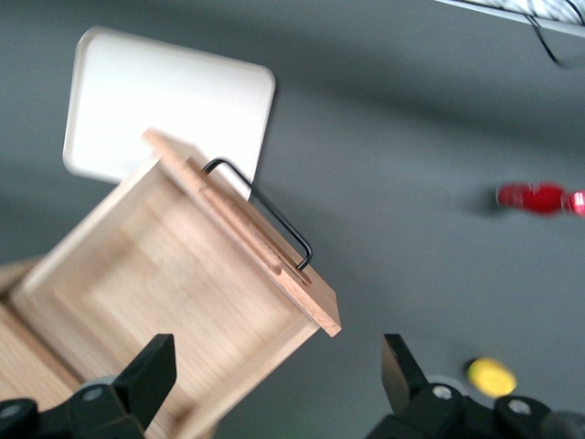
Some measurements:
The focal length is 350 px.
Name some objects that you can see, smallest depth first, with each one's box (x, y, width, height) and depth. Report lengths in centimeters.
- wooden drawer box: [10, 131, 331, 308], 48.7 cm
- red bottle: [496, 182, 89, 34], 51.8 cm
- yellow round lid: [467, 357, 50, 41], 65.3 cm
- white rectangular tray: [63, 27, 212, 156], 67.2 cm

